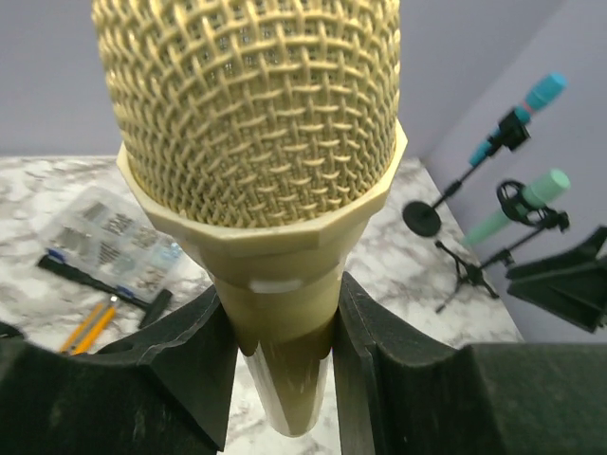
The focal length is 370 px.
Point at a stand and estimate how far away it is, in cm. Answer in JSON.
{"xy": [420, 217], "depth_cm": 93.9}
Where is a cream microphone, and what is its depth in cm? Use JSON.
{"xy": [256, 106], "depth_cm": 5.4}
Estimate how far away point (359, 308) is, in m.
0.100
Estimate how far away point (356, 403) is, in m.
0.083
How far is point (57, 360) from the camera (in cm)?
3.9
